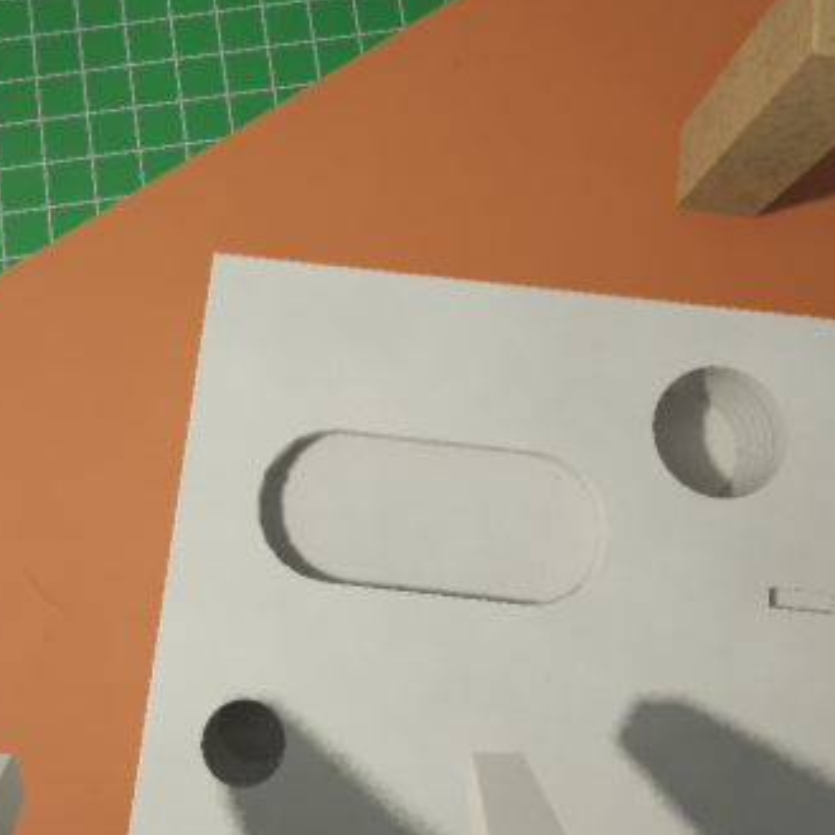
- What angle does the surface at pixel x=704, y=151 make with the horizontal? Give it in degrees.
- 90°
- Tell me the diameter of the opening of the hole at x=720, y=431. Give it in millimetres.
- 29 millimetres
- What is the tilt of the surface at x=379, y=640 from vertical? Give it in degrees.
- 90°
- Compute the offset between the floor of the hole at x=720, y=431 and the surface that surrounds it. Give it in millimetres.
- 26 millimetres
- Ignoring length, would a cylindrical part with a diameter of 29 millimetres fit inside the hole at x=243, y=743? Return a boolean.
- false
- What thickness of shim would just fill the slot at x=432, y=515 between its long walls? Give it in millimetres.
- 33 millimetres
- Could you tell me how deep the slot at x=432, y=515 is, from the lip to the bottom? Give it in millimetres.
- 7 millimetres
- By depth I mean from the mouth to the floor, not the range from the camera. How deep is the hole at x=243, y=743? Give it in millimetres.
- 25 millimetres
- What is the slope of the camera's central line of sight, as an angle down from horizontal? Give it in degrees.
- 78°
